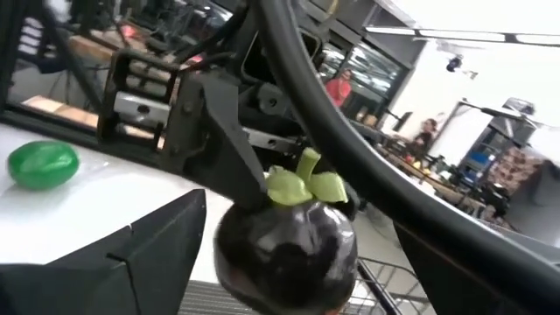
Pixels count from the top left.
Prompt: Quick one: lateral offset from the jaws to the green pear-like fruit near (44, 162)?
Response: 33 cm left

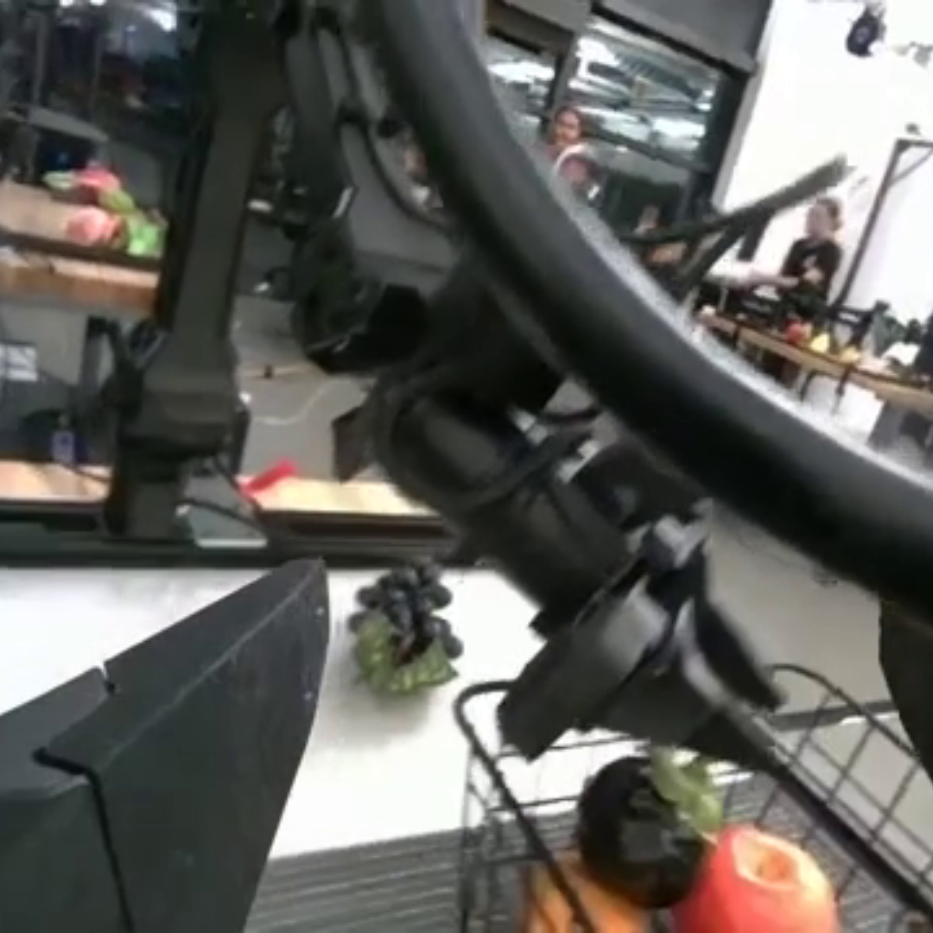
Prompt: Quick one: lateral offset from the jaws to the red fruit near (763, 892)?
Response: 9 cm right

